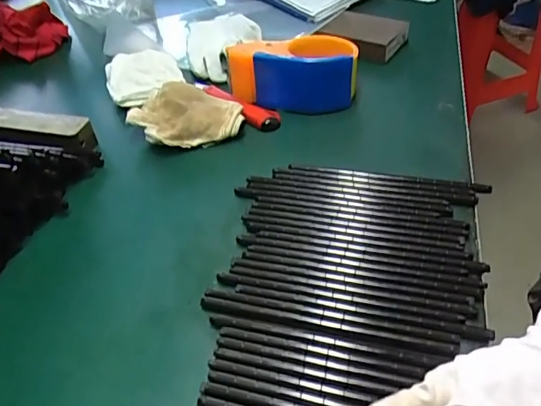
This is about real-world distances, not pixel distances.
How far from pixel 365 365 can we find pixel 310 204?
0.493ft

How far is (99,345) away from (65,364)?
2.4cm

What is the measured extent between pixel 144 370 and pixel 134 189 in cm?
19.3

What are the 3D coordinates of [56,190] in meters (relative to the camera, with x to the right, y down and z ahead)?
(-0.191, -0.011, 0.435)

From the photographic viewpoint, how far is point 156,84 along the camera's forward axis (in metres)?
0.588

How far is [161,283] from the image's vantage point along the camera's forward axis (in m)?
0.371

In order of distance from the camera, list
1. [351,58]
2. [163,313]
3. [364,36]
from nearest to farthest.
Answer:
[163,313] < [351,58] < [364,36]

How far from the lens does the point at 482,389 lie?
25.8 cm

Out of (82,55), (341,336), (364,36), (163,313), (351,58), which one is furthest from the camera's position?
(82,55)

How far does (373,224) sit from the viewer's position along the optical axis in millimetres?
390

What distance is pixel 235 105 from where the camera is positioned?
0.506 metres

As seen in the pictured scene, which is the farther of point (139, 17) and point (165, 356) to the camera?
point (139, 17)

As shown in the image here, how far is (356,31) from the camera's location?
63.3 cm

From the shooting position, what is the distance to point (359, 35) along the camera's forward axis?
0.641 meters

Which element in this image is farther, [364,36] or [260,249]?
[364,36]

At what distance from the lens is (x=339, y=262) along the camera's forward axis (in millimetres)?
365

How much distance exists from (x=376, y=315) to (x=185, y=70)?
1.399 ft

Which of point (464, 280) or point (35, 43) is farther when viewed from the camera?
point (35, 43)

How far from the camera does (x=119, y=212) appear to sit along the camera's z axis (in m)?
0.441

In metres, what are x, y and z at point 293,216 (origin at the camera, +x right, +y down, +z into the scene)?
(0.019, 0.011, 0.404)

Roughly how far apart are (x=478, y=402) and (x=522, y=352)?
4.0 centimetres

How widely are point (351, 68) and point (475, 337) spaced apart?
0.306 m

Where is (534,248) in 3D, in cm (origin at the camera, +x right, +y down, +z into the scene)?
(97.0, 16.8, 178.9)
